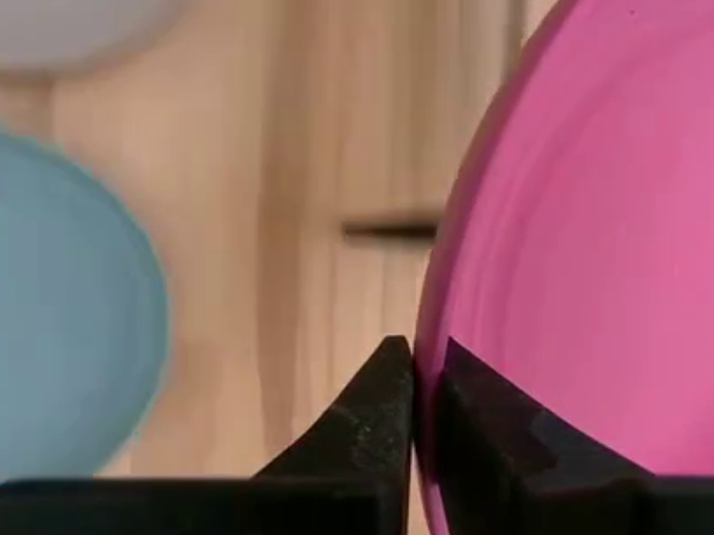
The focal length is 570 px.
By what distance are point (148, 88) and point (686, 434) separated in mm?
290

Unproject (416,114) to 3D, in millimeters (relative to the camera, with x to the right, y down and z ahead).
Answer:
(41, -106, 392)

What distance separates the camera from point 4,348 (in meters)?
0.28

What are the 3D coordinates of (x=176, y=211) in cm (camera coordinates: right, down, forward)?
(-9.9, -3.1, 31.6)

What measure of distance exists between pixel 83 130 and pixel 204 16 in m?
0.09

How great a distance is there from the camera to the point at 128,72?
0.30 metres

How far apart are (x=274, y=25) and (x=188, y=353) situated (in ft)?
0.65

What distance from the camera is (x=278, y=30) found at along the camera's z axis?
1.113ft

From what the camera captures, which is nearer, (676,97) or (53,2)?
(676,97)

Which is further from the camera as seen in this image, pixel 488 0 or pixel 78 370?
pixel 488 0

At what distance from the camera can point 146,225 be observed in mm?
308

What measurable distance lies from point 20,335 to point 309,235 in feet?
0.54

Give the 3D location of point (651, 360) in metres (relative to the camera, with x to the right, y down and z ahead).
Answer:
(0.080, 0.025, 0.151)

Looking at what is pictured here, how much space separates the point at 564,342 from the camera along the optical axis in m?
0.14

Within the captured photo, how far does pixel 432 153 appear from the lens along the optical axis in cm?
40.0

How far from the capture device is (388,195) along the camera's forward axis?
1.259ft

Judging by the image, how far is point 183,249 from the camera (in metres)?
0.32

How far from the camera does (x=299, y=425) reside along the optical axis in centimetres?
35.8

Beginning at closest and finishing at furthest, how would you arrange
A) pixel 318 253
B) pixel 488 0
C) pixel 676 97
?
pixel 676 97
pixel 318 253
pixel 488 0

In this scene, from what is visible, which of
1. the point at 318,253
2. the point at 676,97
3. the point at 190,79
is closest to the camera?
the point at 676,97

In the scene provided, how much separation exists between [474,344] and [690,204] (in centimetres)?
7.3

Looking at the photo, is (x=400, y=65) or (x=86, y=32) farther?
(x=400, y=65)

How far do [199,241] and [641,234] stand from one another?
24.3 centimetres
